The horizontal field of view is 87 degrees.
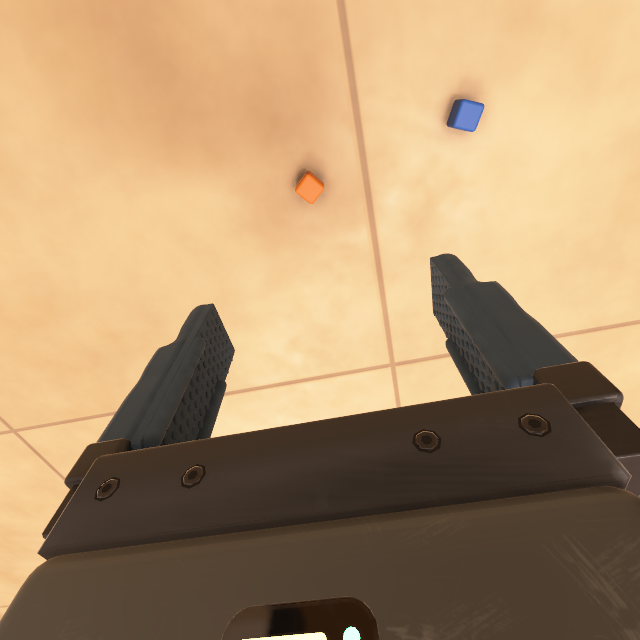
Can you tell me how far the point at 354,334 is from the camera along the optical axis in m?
0.441

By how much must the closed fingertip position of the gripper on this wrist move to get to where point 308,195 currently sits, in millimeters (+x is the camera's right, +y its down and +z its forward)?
(-13, -114, 173)

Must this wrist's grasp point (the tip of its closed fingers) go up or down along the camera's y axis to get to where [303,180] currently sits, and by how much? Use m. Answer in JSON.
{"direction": "up", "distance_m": 0.126}

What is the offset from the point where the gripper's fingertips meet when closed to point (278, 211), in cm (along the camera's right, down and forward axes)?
(-4.6, -10.8, 20.3)

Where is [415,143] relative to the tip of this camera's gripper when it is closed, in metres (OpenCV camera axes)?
(0.089, -0.163, 0.170)

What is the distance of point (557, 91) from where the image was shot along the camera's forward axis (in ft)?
0.990

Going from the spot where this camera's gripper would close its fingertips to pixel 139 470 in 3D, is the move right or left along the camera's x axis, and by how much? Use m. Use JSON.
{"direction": "left", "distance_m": 0.038}

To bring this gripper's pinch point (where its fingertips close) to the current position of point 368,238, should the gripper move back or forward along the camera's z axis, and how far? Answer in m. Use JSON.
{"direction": "forward", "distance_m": 0.219}

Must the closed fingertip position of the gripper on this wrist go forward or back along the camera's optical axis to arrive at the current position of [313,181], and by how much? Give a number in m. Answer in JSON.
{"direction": "forward", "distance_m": 0.167}

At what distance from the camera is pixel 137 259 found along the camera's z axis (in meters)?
0.384

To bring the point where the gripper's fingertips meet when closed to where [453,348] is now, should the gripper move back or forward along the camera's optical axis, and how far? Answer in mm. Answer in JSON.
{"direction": "back", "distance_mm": 29}

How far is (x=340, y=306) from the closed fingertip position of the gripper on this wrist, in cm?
26.6

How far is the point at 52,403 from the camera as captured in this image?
19.83 inches

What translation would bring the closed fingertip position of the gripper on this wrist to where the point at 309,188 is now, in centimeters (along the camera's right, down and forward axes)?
(-1.2, -12.0, 17.0)

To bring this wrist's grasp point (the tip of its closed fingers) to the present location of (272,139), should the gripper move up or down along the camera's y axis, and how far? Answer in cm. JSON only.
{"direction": "up", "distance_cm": 16.5}

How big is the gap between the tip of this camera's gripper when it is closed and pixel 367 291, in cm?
26.1

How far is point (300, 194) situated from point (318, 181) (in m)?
0.021

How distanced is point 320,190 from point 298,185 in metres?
0.021

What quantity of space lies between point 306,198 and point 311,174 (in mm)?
22

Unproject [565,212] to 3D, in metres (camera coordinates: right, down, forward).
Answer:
(0.260, -0.114, 0.359)
